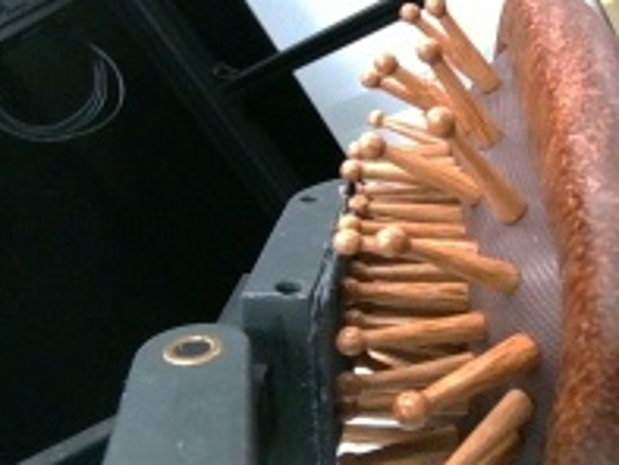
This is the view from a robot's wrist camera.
The z-distance from the camera to pixel (274,136) is 1.50m.
Going straight from pixel (20,186) to pixel (14,98) covers 0.16m.
Of pixel (208,155) and pixel (406,328), the more distant from the viewpoint is pixel (208,155).
